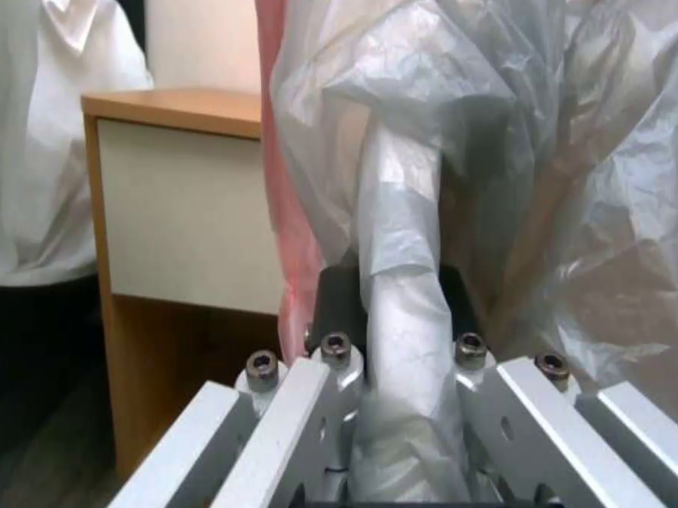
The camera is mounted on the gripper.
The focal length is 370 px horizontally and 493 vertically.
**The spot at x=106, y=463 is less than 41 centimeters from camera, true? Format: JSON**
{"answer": false}

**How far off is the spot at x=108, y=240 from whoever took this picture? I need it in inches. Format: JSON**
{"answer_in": 16.0}

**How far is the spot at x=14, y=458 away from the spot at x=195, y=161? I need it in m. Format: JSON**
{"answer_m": 0.481}

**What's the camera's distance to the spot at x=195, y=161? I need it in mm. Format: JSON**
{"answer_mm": 375}

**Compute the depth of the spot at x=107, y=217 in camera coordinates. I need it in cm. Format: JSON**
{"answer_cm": 39.9}

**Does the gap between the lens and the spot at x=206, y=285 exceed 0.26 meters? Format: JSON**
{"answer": true}

